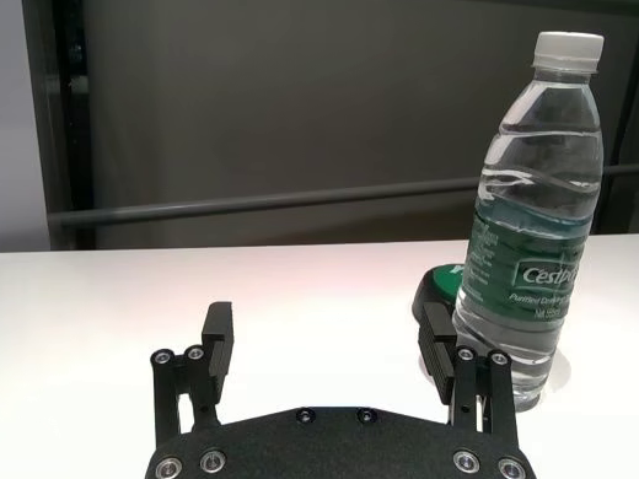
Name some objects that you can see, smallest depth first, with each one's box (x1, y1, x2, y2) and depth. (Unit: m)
1. clear plastic water bottle: [453, 32, 603, 410], 0.255 m
2. green and black round object: [412, 264, 465, 322], 0.381 m

